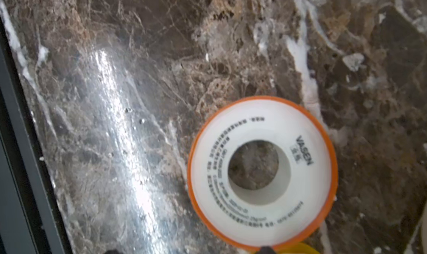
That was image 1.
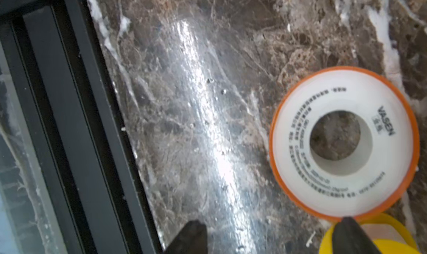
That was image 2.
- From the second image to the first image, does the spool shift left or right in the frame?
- left
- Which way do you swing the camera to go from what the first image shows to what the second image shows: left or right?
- left
